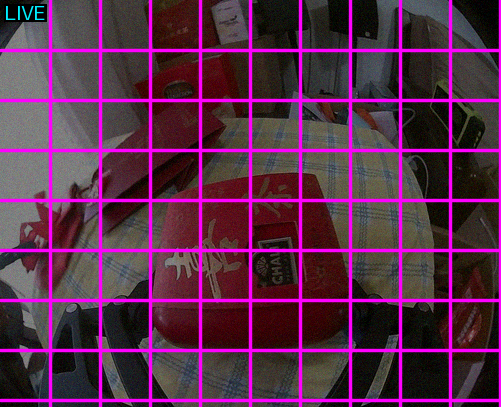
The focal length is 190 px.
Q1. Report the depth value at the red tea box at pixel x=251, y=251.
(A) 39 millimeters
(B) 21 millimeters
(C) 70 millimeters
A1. C

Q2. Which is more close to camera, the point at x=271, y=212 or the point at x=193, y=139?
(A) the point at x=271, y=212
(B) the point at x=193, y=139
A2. A

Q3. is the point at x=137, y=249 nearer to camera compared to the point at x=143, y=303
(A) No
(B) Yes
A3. A

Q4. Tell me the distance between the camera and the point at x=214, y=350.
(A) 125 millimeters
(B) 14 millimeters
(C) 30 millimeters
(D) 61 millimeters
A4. D

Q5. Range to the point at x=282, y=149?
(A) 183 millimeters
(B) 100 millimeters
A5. A

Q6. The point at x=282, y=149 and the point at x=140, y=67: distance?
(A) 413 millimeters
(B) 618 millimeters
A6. B

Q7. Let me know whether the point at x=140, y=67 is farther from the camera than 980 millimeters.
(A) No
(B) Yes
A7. A

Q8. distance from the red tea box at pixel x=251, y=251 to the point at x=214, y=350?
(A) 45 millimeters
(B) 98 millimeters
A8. A

